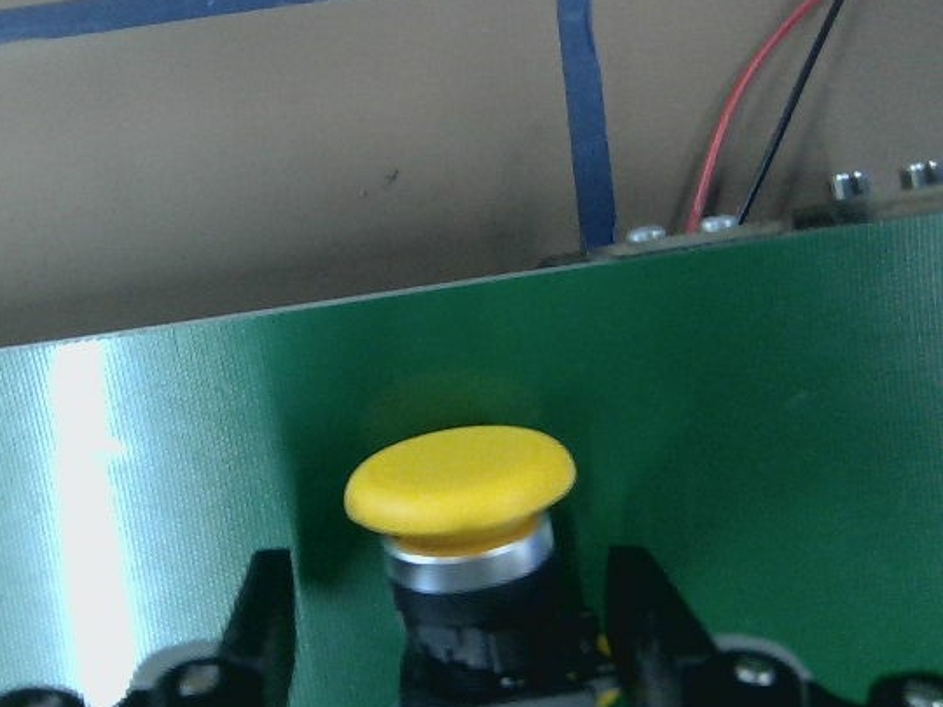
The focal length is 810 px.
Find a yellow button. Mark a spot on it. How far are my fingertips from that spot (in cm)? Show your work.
Where the fingertips would meet: pixel (447, 589), depth ≈ 16.0 cm
Yellow button: pixel (460, 489), depth ≈ 14.0 cm
Ahead = object depth − fingertip depth = 14.0 − 16.0 = -2.0 cm
Right of the fingertips ≈ 0.1 cm
Down from the fingertips ≈ -2.4 cm
Straight-line distance = √(ahead² + right² + down²) = √((-2.0)² + 0.1² + (-2.4)²) = 3.1 cm
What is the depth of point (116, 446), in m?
0.165
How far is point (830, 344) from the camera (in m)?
0.159
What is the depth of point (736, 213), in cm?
22.6
